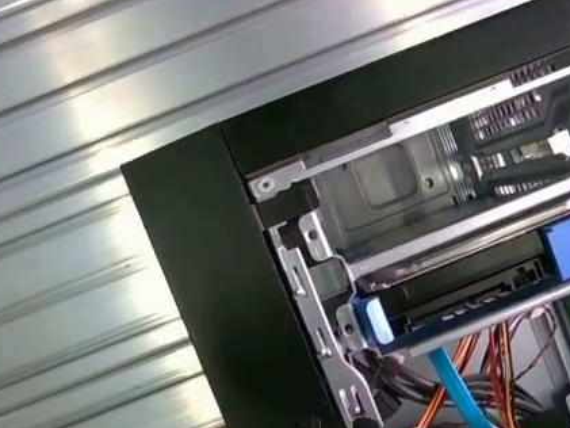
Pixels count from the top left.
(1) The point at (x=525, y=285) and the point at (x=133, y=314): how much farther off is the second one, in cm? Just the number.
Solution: 15.9
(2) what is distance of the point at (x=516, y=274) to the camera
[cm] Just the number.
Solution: 19.5
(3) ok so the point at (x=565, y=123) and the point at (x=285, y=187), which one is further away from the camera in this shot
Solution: point at (x=565, y=123)
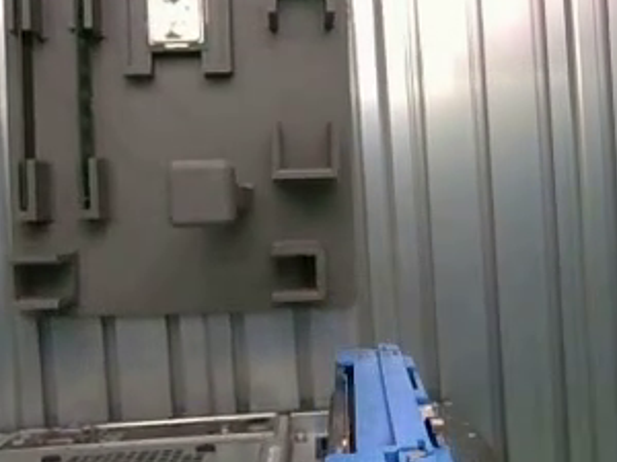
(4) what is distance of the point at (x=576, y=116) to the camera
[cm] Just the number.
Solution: 50.5
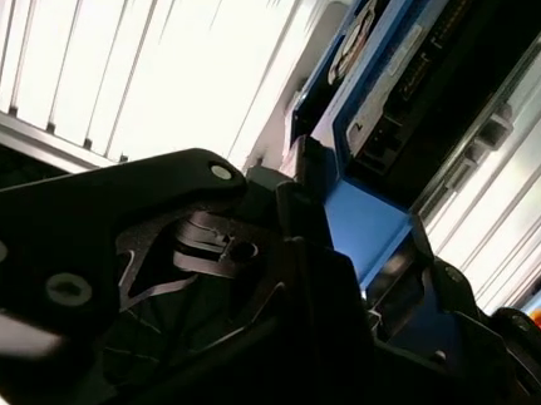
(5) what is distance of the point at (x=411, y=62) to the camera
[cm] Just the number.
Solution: 12.5
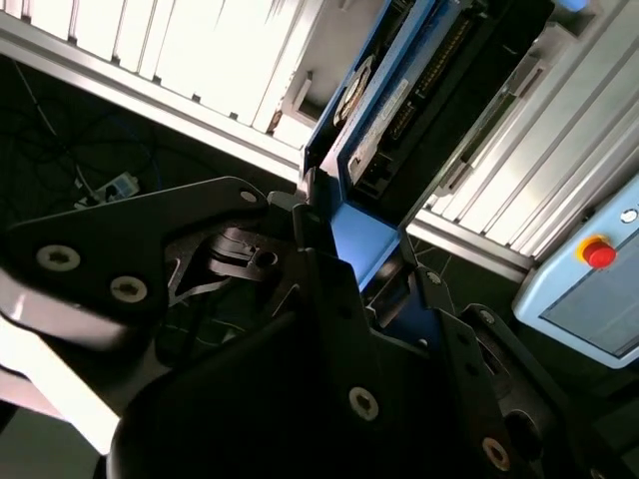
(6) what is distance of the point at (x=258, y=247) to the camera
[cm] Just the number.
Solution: 10.9
